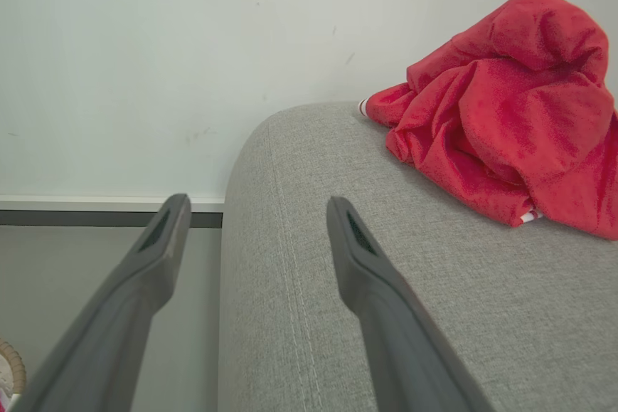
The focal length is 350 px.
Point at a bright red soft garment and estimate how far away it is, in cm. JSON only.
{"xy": [511, 131], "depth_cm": 21.0}
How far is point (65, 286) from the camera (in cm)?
55.5
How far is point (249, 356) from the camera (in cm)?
21.0
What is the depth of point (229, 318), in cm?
26.3
